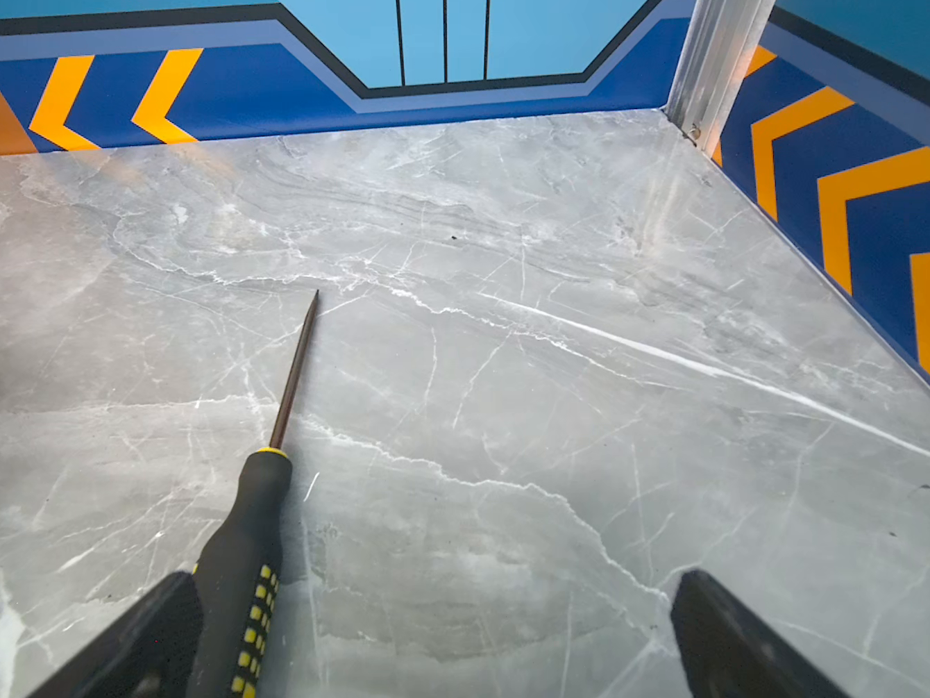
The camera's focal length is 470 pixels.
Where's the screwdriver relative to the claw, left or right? Left.
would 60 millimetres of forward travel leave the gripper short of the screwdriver Nope.
